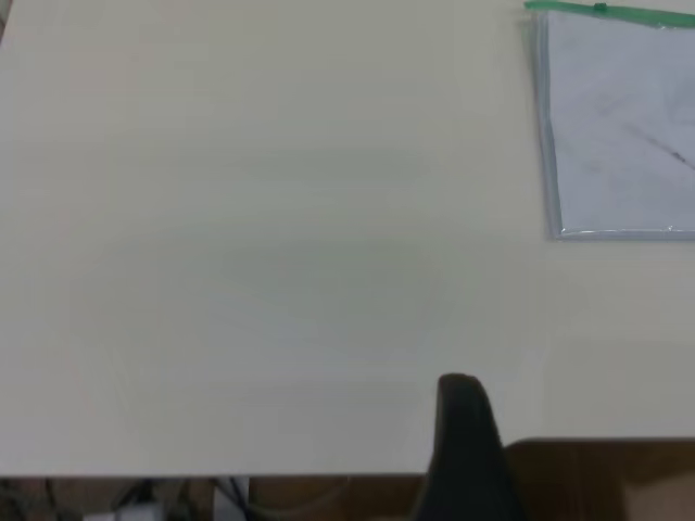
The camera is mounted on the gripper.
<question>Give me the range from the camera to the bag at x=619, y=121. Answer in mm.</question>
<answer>From where the picture was taken, the bag at x=619, y=121 is about 572 millimetres away.</answer>
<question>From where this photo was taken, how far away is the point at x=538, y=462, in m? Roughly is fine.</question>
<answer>The range from the camera to the point at x=538, y=462 is 1.11 metres.</answer>
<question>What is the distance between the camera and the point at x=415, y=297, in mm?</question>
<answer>In this image, the depth of the point at x=415, y=297 is roughly 510 millimetres.</answer>
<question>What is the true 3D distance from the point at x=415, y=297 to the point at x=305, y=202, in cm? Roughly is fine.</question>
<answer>Going straight from the point at x=415, y=297 to the point at x=305, y=202 covers 12 centimetres.</answer>
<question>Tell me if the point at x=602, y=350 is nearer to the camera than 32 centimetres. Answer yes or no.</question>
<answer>no</answer>
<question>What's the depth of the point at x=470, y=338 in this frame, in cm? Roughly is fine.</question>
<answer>The camera is separated from the point at x=470, y=338 by 50 centimetres.</answer>
